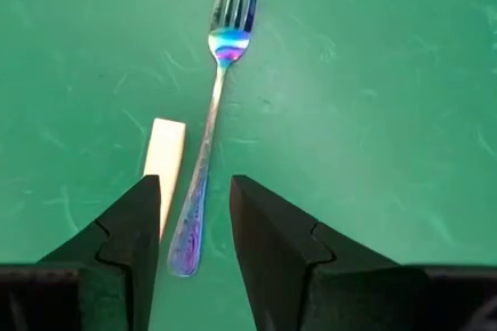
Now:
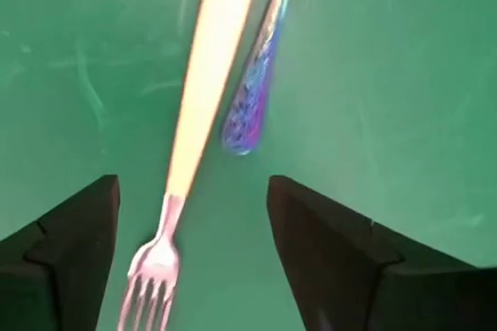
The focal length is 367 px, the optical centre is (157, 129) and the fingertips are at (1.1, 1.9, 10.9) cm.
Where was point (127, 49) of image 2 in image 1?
[96, 192]
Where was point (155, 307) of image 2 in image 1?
out of view
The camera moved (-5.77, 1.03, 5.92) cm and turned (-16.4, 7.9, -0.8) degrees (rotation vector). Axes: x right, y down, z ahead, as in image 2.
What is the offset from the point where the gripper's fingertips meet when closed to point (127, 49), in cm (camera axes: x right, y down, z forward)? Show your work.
In image 1: (96, 192)
Lens distortion: small
With the camera's turn undone = (96, 192) rotated by (16.4, -7.9, 0.8) degrees = (43, 85)
Parallax in x = 43 − 127 = -84 px
Pixels from centre = 43 − 157 = -114 px
Depth = (focal length × move right − pixels from centre × move ahead) / parallax = (367 × (-5.77) − (-114) × 5.92) / (-84) = (-2117.59 − (-674.88)) / (-84) = -1442.71 / (-84) = 17.2 cm
Right of the camera = (x − centre x) × depth / focal length = (127 − 157) × 17.2 / 367 = -1.4 cm
Down from the camera = (y − centre y) × depth / focal length = (49 − 129) × 17.2 / 367 = -3.7 cm
Offset = (right, down, depth) − fingertips = (-1.4, -3.7, 17.2) − (1.1, 1.9, 10.9) = (-2.5, -5.6, 6.3) cm
If I closed now, would that point be between the fingertips? no
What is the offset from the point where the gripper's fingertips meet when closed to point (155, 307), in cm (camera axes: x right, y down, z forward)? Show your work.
In image 1: out of view, so can't triangulate
Estimated depth ≈ 19.8 cm
Right of the camera = (x − centre x) × depth / focal length = (155 − 157) × 19.8 / 367 = -0.1 cm
Down from the camera = (y − centre y) × depth / focal length = (307 − 129) × 19.8 / 367 = 9.6 cm
Offset = (right, down, depth) − fingertips = (-0.1, 9.6, 19.8) − (1.1, 1.9, 10.9) = (-1.2, 7.7, 8.9) cm
If I closed now, would that point be between the fingertips? no
